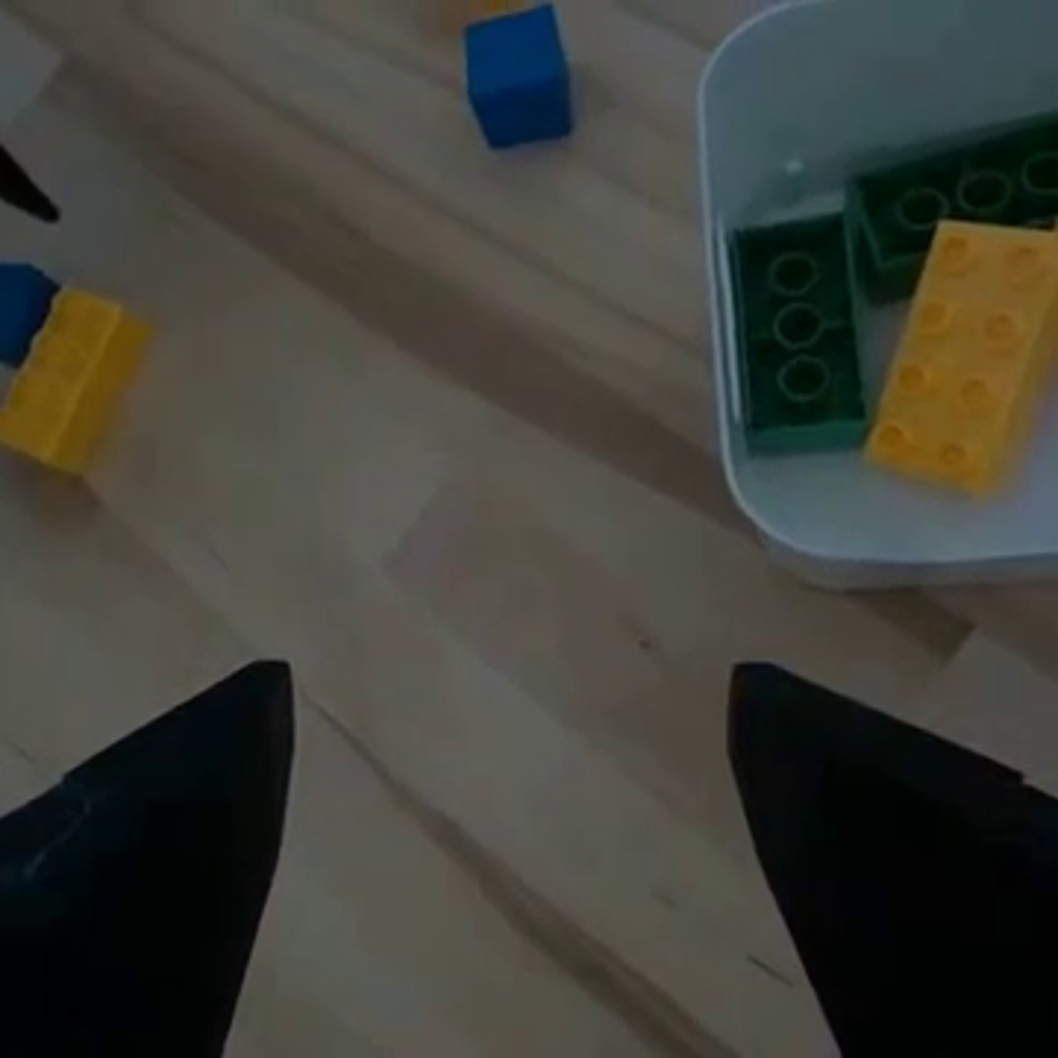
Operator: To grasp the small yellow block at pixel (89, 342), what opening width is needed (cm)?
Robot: Approximately 3.4 cm.
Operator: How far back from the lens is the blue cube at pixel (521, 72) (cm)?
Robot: Approximately 30.7 cm.
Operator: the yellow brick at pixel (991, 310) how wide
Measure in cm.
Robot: Approximately 3.5 cm.
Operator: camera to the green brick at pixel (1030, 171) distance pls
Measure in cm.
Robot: Approximately 25.9 cm.
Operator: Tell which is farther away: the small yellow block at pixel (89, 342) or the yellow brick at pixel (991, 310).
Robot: The small yellow block.
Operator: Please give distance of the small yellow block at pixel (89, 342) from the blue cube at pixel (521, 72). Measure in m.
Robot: Approximately 0.179 m.
